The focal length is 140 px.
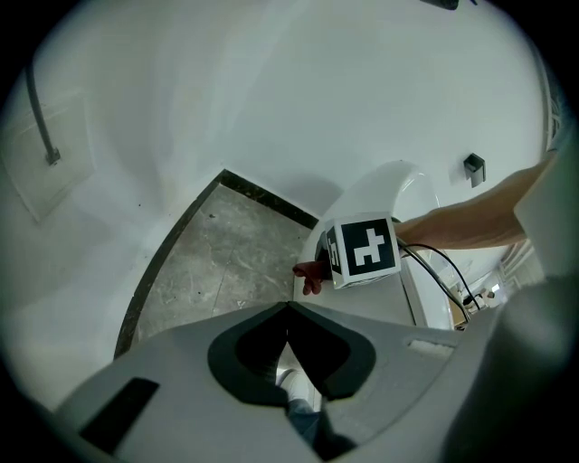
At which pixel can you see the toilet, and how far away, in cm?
(389, 193), 28.5 cm

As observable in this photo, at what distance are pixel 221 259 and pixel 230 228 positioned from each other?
149 mm

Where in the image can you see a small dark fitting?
[472, 165]

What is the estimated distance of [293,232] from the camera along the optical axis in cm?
77.3

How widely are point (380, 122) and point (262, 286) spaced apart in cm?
82.5

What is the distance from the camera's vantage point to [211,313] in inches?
13.48

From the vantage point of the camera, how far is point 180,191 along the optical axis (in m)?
0.33

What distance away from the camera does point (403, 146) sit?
0.47 m

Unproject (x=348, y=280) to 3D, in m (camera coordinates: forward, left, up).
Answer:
(0.120, -0.056, -0.046)

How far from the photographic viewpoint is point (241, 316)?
0.08m

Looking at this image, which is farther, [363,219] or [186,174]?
[186,174]

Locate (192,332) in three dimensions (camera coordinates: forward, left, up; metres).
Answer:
(0.053, 0.051, -0.052)

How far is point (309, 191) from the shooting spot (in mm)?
693

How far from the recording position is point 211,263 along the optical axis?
42.9 cm

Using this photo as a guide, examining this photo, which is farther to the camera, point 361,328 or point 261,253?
point 261,253

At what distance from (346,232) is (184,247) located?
0.50 m

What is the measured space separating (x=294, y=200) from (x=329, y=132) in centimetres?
37.8

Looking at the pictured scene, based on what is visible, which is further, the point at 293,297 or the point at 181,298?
the point at 293,297

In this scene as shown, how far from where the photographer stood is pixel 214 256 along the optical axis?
451mm
